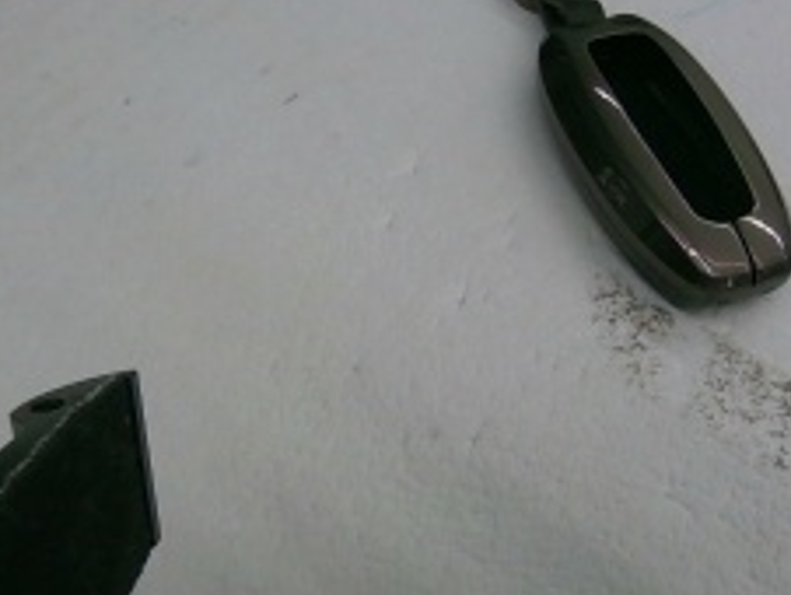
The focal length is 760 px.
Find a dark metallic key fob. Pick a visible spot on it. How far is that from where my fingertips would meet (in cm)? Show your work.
Where the fingertips would meet: pixel (482, 414), depth ≈ 11.2 cm
Dark metallic key fob: pixel (666, 162), depth ≈ 16.5 cm
Ahead = object depth - fingertip depth = 16.5 - 11.2 = 5.3 cm
Right of the fingertips ≈ 4.4 cm
Down from the fingertips ≈ -5.2 cm
Straight-line distance = sqrt(ahead^2 + right^2 + down^2) = sqrt(5.3^2 + 4.4^2 + (-5.2)^2) = 8.6 cm
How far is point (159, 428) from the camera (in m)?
0.151
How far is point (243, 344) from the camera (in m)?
0.161
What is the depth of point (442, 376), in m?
0.156
